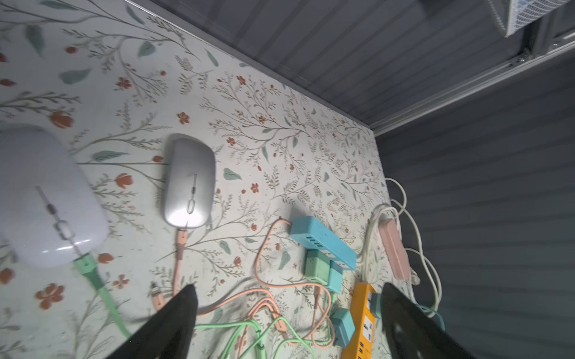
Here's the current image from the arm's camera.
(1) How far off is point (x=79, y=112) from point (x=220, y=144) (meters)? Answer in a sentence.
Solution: They're about 0.153 metres apart.
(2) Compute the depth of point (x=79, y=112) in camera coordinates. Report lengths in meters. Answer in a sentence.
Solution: It's roughly 0.207 metres from the lens.
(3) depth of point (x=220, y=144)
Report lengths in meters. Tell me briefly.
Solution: Approximately 0.312 metres.
